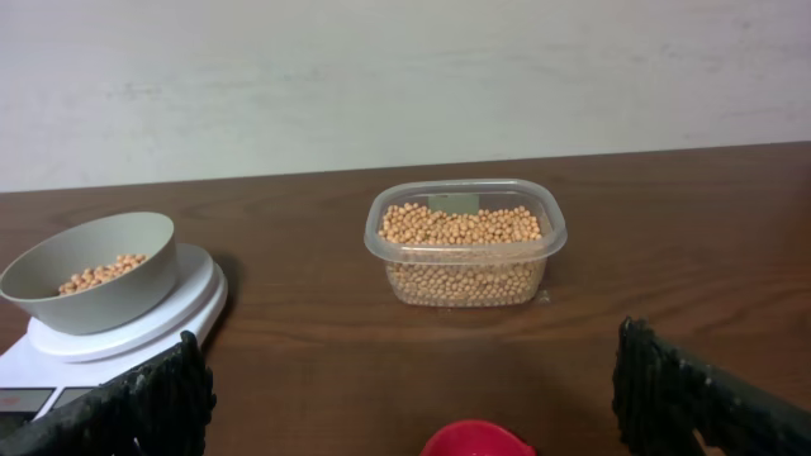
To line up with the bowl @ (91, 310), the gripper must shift left.
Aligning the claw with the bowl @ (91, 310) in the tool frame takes 22 cm left and 10 cm down.
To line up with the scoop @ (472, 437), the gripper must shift right.
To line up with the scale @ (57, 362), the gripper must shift left.
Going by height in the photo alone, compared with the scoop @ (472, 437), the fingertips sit higher.
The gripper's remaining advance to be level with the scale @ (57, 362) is 16 cm.
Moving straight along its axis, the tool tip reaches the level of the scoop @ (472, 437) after 8 cm.
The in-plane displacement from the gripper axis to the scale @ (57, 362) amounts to 26 cm left and 15 cm down.
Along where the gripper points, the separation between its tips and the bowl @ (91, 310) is 16 cm.
